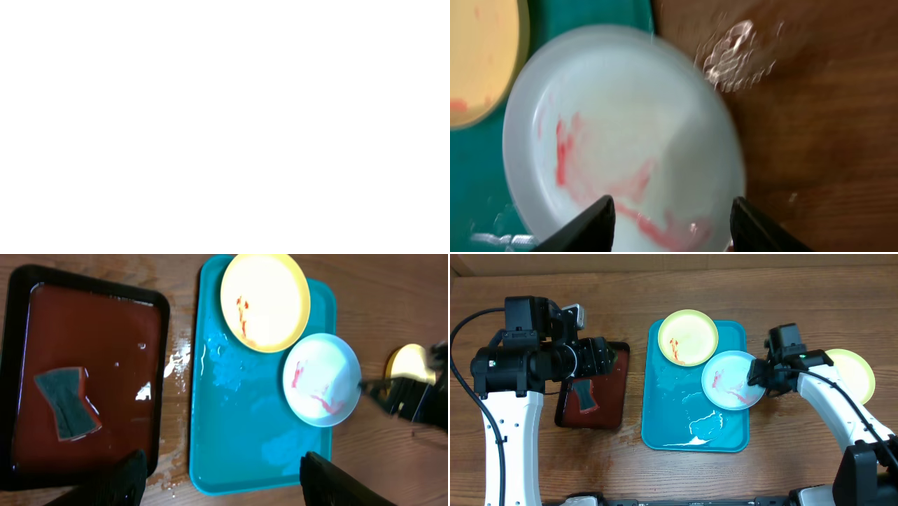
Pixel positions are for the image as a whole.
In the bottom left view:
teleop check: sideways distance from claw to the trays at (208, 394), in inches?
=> Left by 1.1 in
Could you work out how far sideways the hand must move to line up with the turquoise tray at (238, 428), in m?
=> Right by 0.024 m
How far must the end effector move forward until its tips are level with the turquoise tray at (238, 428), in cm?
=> 26.2 cm
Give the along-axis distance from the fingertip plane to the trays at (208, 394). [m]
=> 0.272 m
